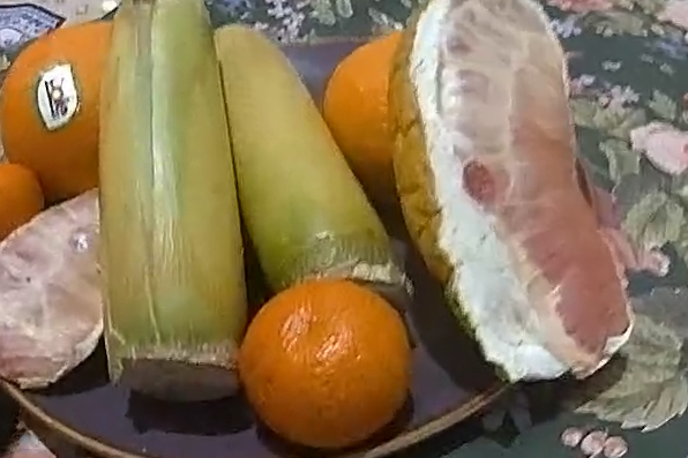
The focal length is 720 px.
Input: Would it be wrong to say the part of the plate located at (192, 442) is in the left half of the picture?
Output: no
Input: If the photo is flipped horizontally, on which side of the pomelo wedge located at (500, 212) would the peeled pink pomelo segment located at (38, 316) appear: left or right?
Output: right
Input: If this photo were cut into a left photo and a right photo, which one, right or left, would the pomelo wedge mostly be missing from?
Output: left
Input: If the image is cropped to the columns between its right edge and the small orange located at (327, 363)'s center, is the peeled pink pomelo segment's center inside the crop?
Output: no
